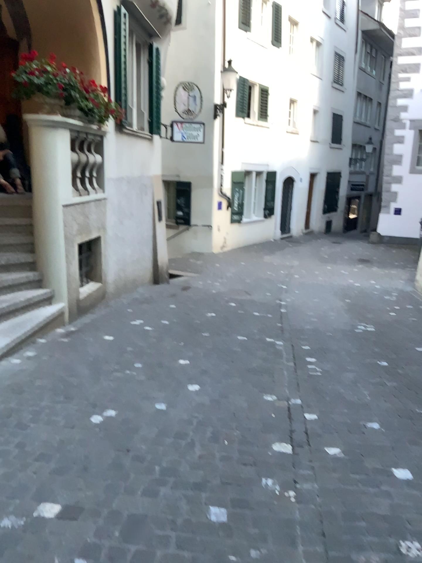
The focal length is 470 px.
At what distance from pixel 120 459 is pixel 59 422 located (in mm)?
597

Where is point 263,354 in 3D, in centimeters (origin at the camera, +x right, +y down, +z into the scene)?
(55, 80, 478)

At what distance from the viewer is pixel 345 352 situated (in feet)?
16.1

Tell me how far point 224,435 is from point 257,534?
0.93 meters

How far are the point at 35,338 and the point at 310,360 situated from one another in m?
2.72

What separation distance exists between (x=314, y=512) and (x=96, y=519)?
3.22 ft

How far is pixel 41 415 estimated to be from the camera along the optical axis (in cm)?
297

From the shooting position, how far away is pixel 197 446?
2742 mm

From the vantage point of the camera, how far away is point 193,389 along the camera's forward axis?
12.0ft

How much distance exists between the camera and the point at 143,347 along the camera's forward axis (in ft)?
15.2

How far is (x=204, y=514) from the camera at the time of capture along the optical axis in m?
2.10

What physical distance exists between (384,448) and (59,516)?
1885mm

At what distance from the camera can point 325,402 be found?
3559 mm

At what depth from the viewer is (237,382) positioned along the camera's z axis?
3.89 meters

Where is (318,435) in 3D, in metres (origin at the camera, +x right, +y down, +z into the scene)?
(0.69, 1.02, 2.99)

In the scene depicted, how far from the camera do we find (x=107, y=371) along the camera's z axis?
3877 millimetres

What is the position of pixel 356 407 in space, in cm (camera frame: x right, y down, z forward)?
(108, 98, 349)
